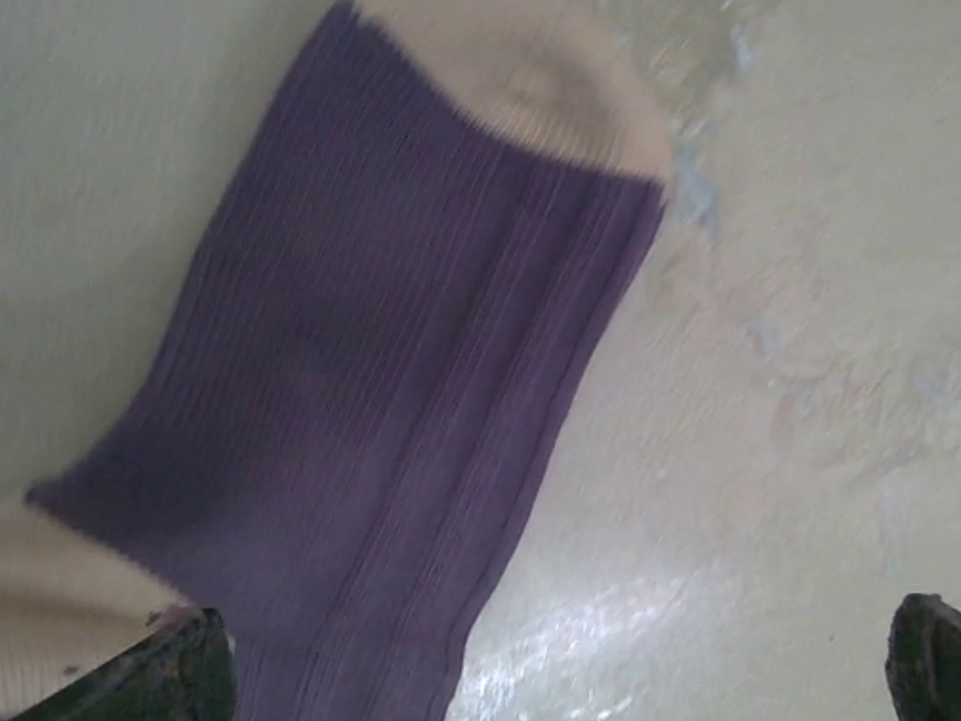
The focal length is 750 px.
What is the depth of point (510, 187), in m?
0.159
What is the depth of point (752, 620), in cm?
20.8
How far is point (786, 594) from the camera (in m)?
0.213
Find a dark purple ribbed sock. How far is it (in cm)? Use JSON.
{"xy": [323, 462], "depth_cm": 14.9}
